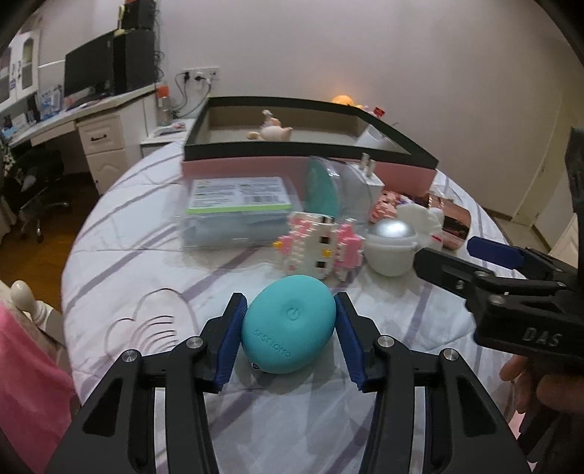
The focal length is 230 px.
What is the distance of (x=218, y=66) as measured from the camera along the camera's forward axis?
101.6 centimetres

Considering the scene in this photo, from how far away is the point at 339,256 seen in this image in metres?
0.142

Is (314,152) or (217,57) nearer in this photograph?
(314,152)

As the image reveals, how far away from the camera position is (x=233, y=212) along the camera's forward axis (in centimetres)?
14.3

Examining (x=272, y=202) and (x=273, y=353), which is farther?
(x=272, y=202)

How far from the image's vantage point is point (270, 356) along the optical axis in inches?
3.42

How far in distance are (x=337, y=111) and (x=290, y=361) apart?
1.360 ft

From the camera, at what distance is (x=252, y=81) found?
3.644 ft

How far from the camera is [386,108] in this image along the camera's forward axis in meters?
1.242

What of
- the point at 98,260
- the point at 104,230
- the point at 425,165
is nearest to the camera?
the point at 98,260

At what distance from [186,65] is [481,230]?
154.3 cm

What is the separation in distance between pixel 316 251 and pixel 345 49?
4.697 feet

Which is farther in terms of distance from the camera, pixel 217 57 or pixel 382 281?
pixel 217 57

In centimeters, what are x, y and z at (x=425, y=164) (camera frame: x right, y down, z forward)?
(15.4, -8.4, 22.1)

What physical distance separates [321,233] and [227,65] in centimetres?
139.3

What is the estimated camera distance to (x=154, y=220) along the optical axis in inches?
6.58

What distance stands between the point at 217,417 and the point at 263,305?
0.062 metres

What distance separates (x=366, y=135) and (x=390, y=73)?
1333mm

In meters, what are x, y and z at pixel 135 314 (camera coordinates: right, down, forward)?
(-0.093, 0.046, 0.107)

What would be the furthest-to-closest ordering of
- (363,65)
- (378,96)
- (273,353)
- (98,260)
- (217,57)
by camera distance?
(378,96) > (363,65) > (217,57) > (98,260) > (273,353)

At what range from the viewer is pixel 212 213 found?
139 millimetres

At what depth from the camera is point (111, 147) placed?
78.3 centimetres

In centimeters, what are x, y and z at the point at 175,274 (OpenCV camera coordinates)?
(-7.6, 2.4, 13.4)
